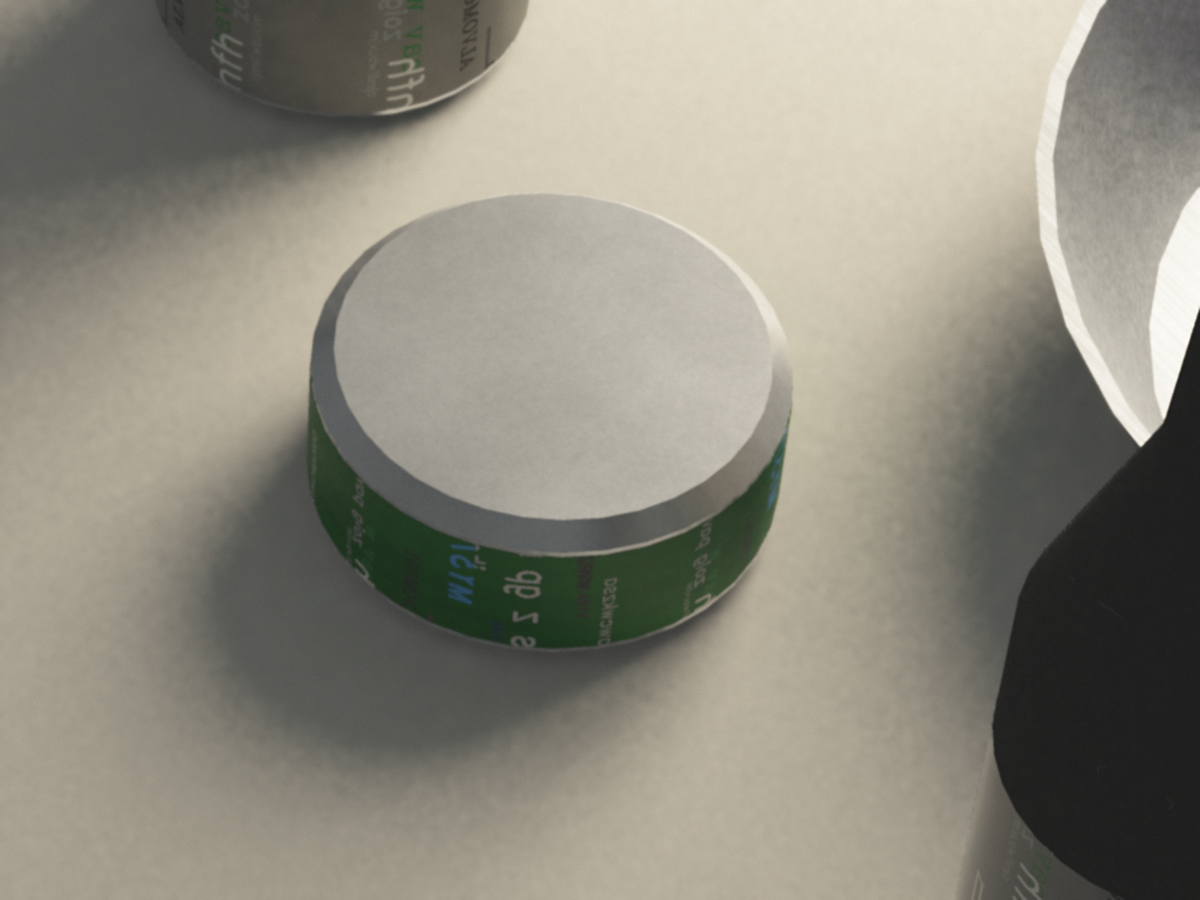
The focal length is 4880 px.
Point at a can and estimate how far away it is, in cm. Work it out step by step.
Position in the image: (547, 421)
Endpoints: (308, 403), (786, 440)
Apparent span = sqrt((786 - 308)^2 + (440 - 403)^2) = 479 px
Actual span ≈ 8.4 cm
Depth = focal length * actual span / apparent span = 4880 * 8.4 / 479 = 85.6 cm
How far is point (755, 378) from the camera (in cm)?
85.2
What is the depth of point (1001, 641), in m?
0.862
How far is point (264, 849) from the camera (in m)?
0.822
